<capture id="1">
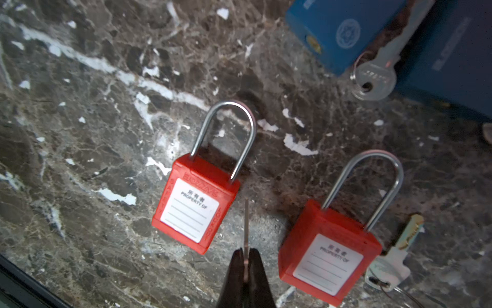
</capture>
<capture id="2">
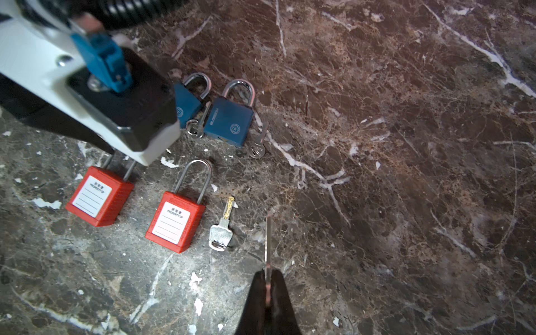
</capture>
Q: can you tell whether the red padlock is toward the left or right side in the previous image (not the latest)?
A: right
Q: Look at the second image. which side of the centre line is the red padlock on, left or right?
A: left
